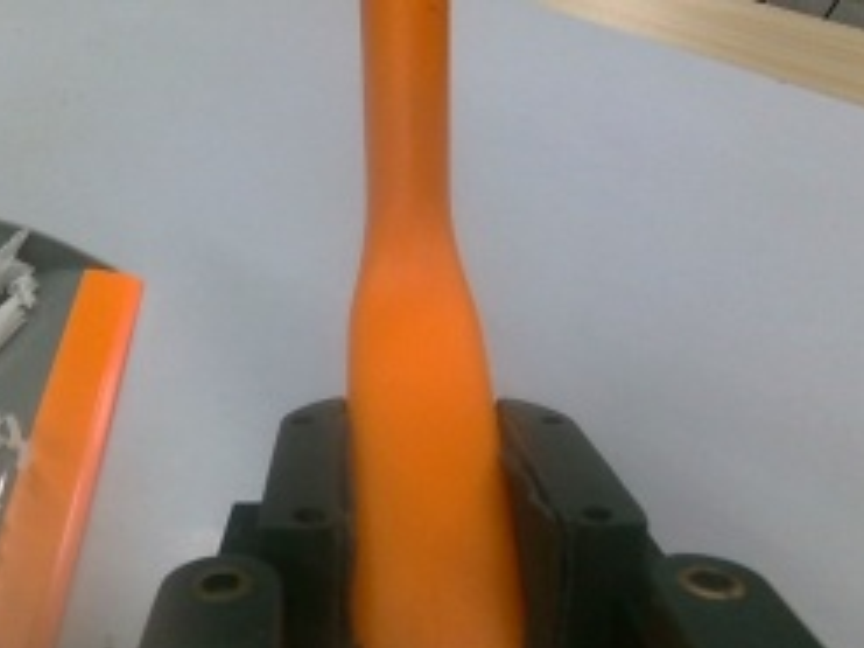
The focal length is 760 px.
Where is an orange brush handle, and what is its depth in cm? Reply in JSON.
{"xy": [8, 639], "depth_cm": 16.1}
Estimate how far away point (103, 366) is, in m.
0.209
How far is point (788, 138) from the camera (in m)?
0.255
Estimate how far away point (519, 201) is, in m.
0.244
